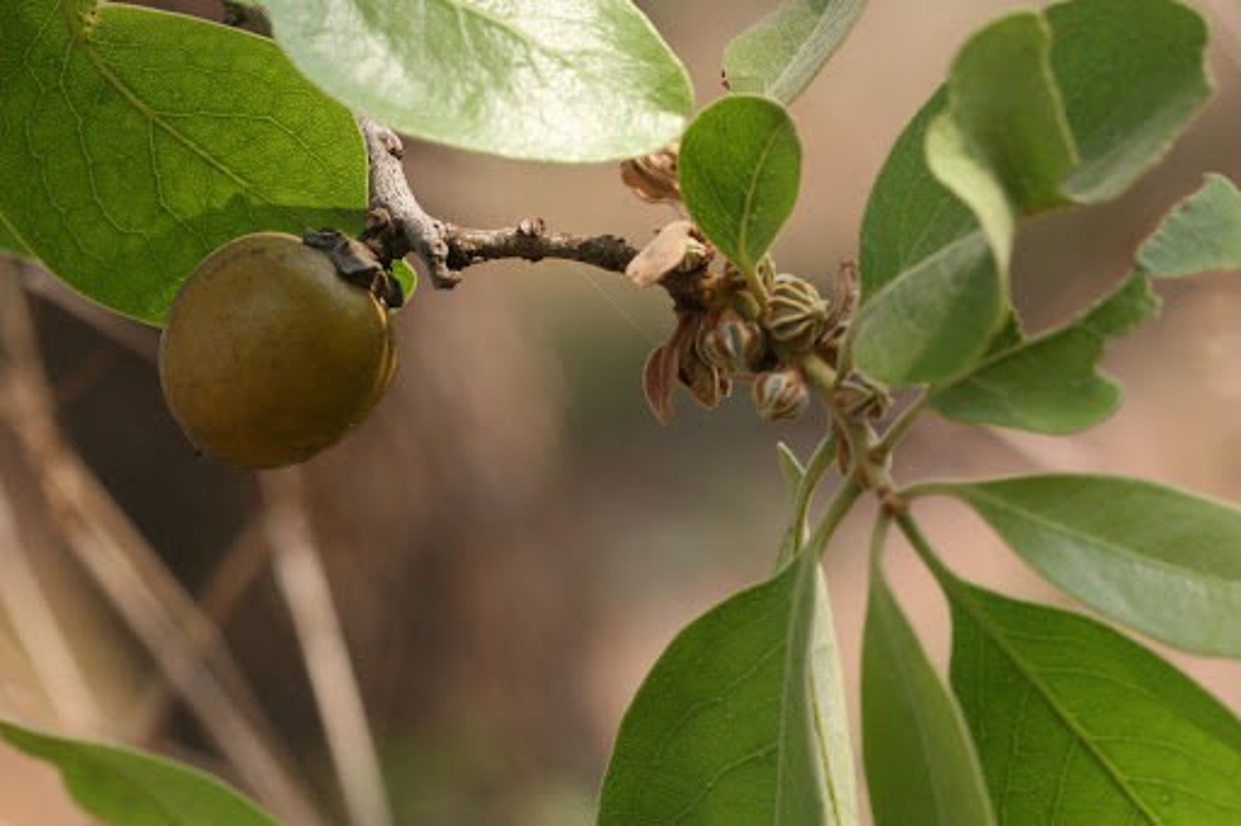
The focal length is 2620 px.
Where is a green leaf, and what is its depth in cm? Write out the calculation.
Pixel: (740, 718)
Edge pixels: (660, 822), (825, 589)
Size in pixels = √((825 - 660)² + (822 - 589)²) = 286 px
Real size ≈ 3.0 cm
Distance from the camera = focal length × real size / size in pixels = 2620 × 3.0 / 286 = 27.5 cm
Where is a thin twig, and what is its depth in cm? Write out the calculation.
Pixel: (454, 241)
Edge pixels: (372, 199), (624, 270)
Size in pixels = √((624 - 372)² + (270 - 199)²) = 262 px
Real size ≈ 2.8 cm
Distance from the camera = focal length × real size / size in pixels = 2620 × 2.8 / 262 = 28.0 cm
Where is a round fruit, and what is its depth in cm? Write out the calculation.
Pixel: (272, 352)
Edge pixels: (178, 422), (362, 287)
Size in pixels = √((362 - 178)² + (422 - 287)²) = 228 px
Real size ≈ 2.4 cm
Distance from the camera = focal length × real size / size in pixels = 2620 × 2.4 / 228 = 27.6 cm
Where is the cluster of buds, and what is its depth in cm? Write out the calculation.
Pixel: (730, 316)
Edge pixels: (621, 168), (808, 405)
Size in pixels = √((808 - 621)² + (405 - 168)²) = 302 px
Real size ≈ 3.2 cm
Distance from the camera = focal length × real size / size in pixels = 2620 × 3.2 / 302 = 27.8 cm
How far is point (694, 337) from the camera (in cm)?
27.7
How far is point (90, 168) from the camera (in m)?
0.293
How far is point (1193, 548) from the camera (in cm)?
25.0
